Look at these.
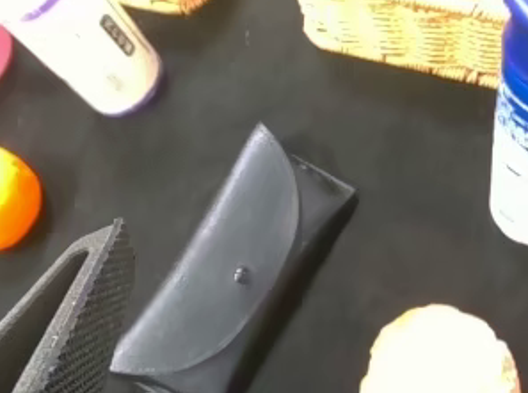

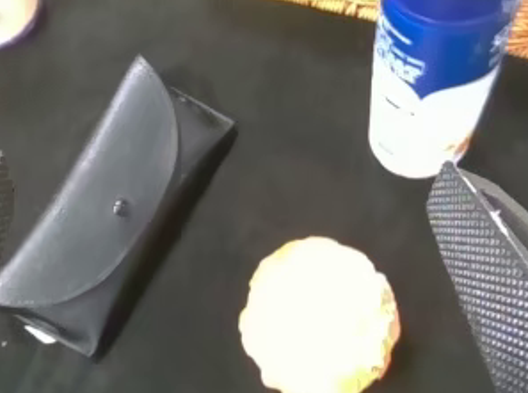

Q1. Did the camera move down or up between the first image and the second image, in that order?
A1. down

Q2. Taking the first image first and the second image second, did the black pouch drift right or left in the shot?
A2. left

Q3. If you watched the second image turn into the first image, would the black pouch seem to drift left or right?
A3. right

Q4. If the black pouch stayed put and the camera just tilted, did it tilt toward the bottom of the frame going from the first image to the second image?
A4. yes

